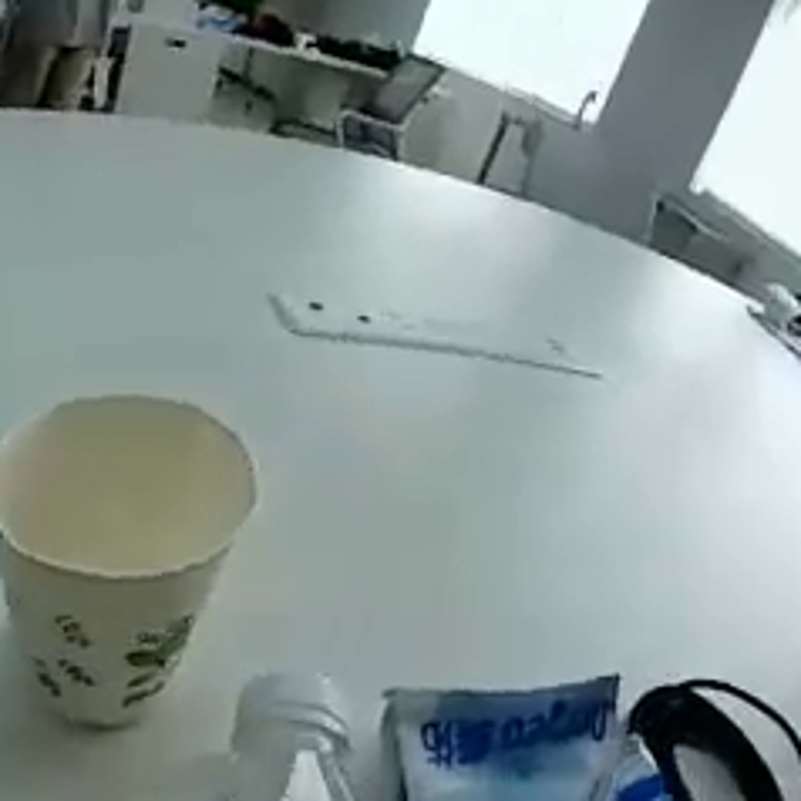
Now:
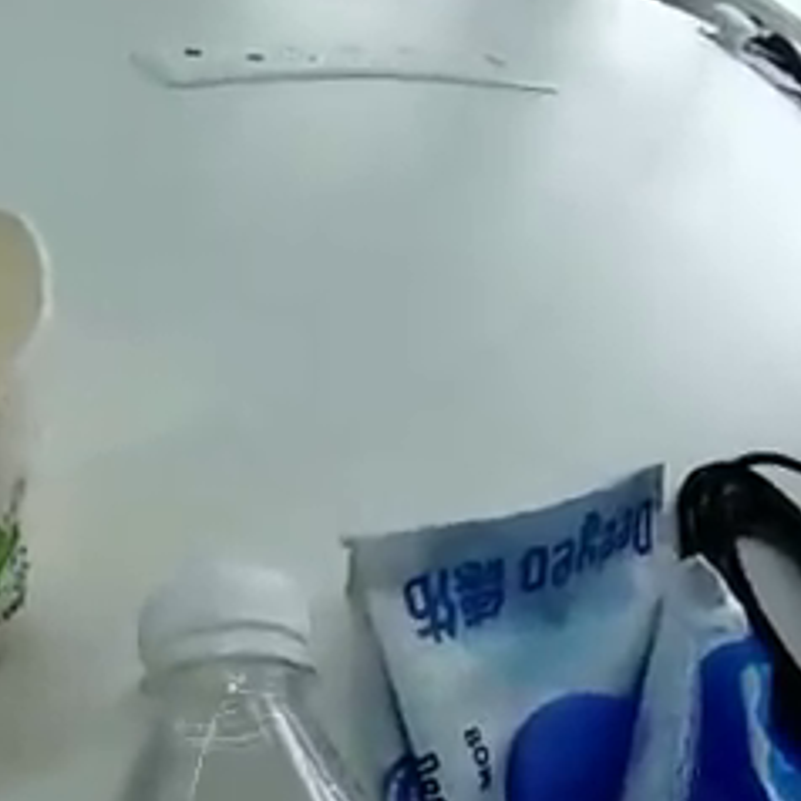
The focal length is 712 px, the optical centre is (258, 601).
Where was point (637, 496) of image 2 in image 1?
[597, 697]
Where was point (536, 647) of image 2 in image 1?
[508, 787]
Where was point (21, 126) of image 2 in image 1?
[182, 340]
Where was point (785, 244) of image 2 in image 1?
[782, 518]
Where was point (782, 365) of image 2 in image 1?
[752, 620]
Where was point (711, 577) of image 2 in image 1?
[637, 744]
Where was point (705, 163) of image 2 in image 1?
[723, 445]
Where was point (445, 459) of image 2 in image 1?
[462, 659]
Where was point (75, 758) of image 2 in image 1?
out of view
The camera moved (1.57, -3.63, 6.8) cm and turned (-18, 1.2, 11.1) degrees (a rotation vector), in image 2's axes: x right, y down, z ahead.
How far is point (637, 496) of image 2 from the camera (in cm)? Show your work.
Same point in image 1: (597, 697)
Lens distortion: too large to triangulate
Depth: about 17.1 cm
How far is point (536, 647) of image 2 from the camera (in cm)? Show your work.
Same point in image 1: (508, 787)
Lens distortion: too large to triangulate
Depth: about 16.5 cm
